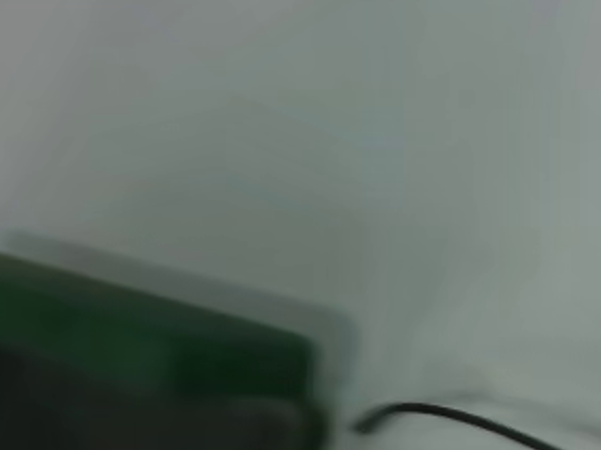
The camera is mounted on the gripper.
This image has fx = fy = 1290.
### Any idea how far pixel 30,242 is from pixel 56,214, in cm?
That's roughly 1.5 cm.

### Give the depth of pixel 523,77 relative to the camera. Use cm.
42.0 cm or so.

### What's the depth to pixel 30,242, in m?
Pixel 30,242 sits about 0.516 m away.

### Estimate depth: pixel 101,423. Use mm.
I'd estimate 452 mm.

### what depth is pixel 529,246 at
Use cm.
Somewhere near 39.2 cm.

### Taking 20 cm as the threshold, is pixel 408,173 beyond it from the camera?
yes

